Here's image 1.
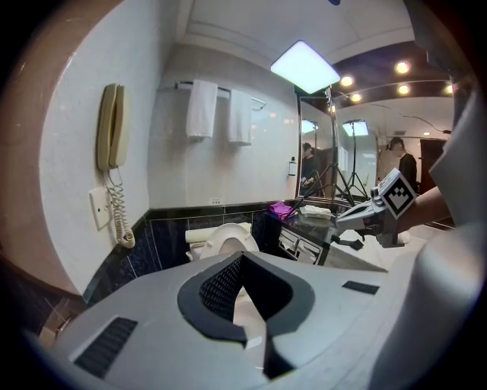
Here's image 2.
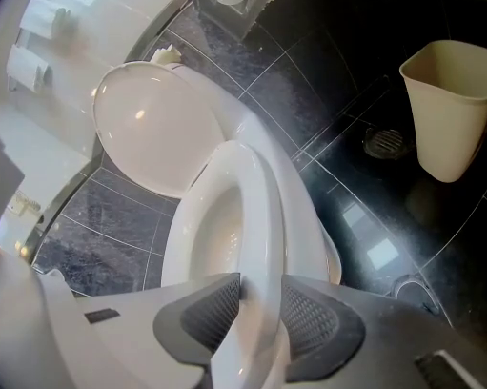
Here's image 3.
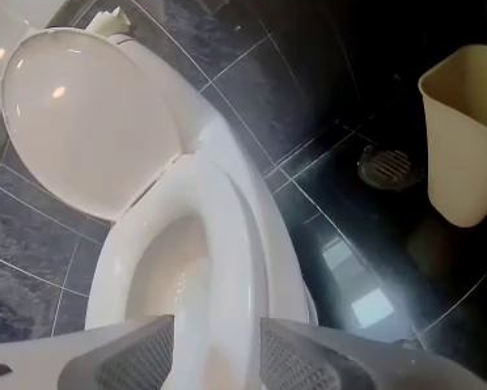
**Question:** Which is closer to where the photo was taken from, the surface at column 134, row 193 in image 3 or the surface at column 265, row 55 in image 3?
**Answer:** surface at column 134, row 193 in image 3

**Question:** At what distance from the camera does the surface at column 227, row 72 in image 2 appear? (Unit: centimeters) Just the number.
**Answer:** 47.0

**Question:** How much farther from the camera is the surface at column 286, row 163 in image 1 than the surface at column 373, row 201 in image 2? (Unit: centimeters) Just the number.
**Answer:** 58.9

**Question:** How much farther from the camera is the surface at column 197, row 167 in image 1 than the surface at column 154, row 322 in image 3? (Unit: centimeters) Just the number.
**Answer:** 56.7

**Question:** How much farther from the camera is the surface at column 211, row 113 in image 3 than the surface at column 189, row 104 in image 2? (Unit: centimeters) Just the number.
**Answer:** 12.8

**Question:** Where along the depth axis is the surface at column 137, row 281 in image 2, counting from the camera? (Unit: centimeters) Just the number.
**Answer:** 42.7

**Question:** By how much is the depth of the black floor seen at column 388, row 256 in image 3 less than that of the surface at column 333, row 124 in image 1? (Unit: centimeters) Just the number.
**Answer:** 36.6

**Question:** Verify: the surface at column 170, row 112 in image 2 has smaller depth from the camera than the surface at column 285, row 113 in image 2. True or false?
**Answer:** True

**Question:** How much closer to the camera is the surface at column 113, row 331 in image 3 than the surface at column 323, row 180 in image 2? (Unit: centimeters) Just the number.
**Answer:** 48.7

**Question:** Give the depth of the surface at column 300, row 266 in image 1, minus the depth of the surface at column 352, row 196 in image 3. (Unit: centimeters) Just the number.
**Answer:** -49.8

